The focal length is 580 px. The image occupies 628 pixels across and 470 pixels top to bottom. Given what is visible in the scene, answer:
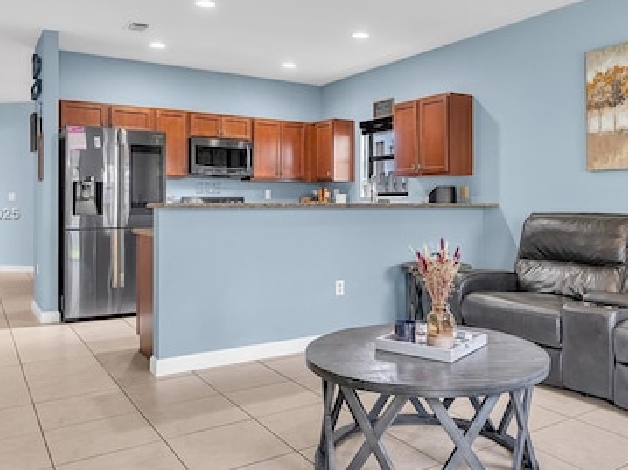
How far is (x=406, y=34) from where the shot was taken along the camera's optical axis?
17.4ft

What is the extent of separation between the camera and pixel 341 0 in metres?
4.45

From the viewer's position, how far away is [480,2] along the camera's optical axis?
441cm

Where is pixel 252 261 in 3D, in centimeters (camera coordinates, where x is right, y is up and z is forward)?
(-42, -18, 417)

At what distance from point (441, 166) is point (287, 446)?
11.0ft

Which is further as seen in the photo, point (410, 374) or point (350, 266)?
point (350, 266)

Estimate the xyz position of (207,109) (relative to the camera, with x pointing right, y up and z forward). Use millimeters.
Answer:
(-1246, 1497, 6955)

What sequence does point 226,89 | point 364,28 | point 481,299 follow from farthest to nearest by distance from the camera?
point 226,89, point 364,28, point 481,299

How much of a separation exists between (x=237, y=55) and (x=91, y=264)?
2579 millimetres

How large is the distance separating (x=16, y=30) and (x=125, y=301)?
271 centimetres

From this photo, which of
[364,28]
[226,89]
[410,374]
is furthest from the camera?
[226,89]

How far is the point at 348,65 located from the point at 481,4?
2.33 metres

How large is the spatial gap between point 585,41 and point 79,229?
4.75 meters

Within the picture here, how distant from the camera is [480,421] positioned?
85.1 inches

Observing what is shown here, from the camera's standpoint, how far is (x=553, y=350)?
345 centimetres

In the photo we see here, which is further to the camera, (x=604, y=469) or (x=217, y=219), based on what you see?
(x=217, y=219)

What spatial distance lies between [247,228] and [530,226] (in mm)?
2152

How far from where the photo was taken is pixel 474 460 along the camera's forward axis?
6.91 feet

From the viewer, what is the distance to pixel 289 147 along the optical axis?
7.44 metres

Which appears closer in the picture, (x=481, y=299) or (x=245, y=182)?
(x=481, y=299)

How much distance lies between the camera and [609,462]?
2515 millimetres

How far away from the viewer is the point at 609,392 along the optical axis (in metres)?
3.14

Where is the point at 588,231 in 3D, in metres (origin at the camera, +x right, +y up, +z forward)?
(1.93, 0.03, 3.96)
